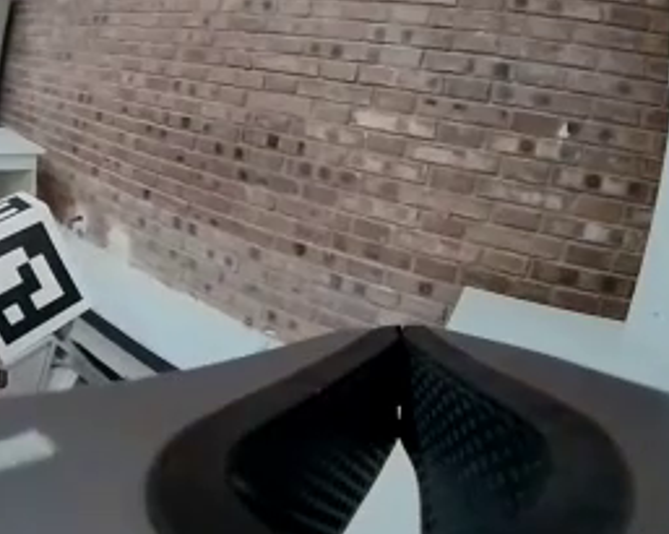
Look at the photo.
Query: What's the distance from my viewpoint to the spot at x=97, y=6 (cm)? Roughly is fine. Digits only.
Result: 132
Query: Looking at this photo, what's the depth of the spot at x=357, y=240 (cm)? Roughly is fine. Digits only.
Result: 106
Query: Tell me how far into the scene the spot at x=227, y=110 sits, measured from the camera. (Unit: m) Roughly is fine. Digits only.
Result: 1.13
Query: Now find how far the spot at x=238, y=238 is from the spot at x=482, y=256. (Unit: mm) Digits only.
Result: 729
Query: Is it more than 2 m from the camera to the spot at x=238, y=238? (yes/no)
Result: No.
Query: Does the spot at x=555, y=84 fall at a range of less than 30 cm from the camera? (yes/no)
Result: No.
